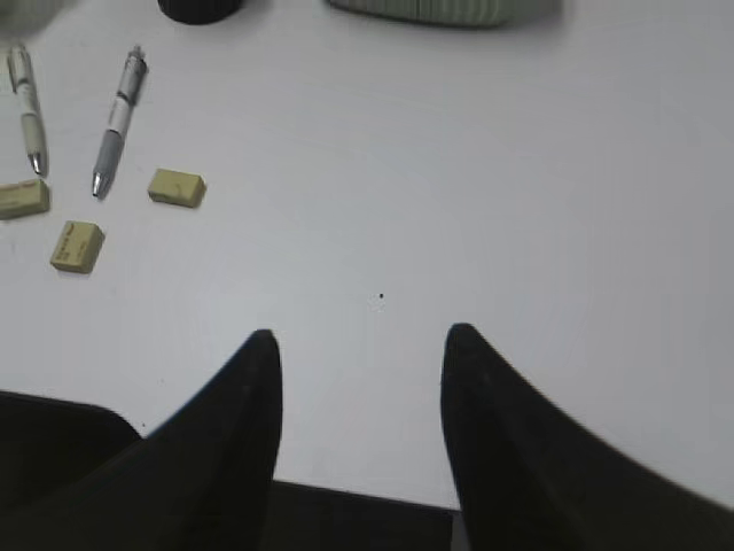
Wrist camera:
Input: How far does the erasers seen at (178,187) lie from the point of view of this shot?
Output: 15.1 in
Input: I'd like the distance from the camera to pixel (67,378).
Output: 13.1 in
Input: What distance is pixel (672,253) from the camera at?
Output: 14.6 in
Input: Can you tell me whether pixel (279,343) or pixel (156,157) is closer to the camera?
Output: pixel (279,343)
Input: I'm wondering how far pixel (389,417) is from the erasers seen at (178,187).
Output: 8.2 in
Input: What distance is there between pixel (156,157) and pixel (279,343)?
Output: 6.9 in
Input: I want to know how far pixel (539,171) is from the camera.
Output: 15.9 in
